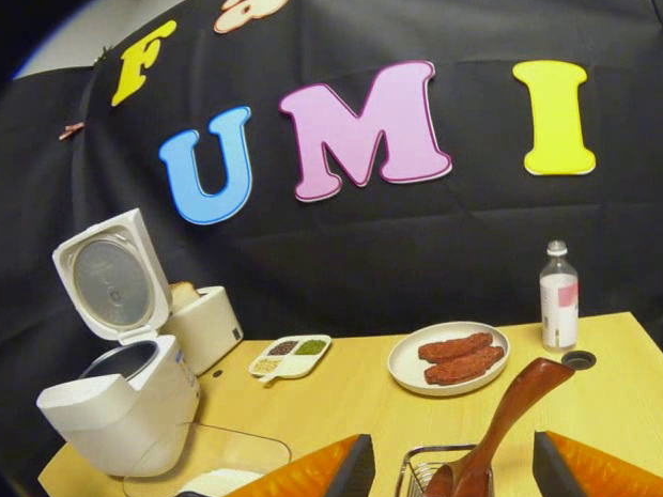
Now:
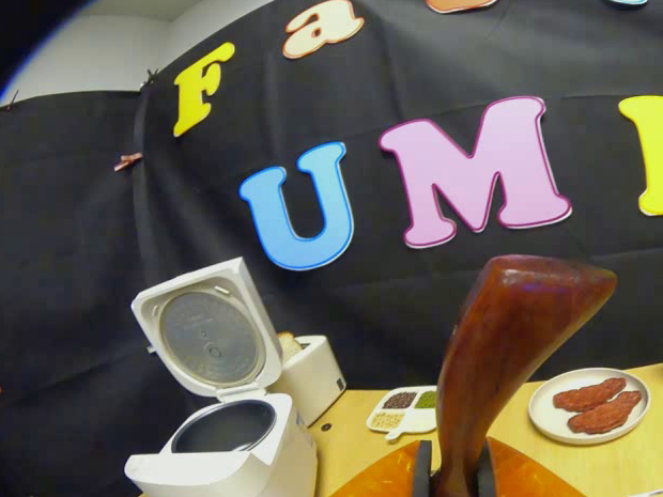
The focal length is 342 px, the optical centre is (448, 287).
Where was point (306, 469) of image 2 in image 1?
[181, 403]
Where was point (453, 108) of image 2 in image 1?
[349, 73]
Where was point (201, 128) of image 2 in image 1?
[135, 98]
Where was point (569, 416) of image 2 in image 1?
[427, 367]
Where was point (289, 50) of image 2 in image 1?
[219, 26]
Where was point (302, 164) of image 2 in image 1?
[212, 127]
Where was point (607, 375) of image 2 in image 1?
[475, 330]
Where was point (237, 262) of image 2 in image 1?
[134, 212]
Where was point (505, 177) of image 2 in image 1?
[389, 135]
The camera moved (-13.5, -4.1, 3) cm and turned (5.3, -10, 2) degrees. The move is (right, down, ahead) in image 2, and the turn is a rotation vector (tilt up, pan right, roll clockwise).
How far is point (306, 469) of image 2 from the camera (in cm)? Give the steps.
In image 1: (181, 403)
Lens distortion: too large to triangulate
Depth ≈ 40.7 cm
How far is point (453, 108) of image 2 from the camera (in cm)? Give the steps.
In image 1: (349, 73)
Lens distortion: too large to triangulate
Depth ≈ 63.3 cm
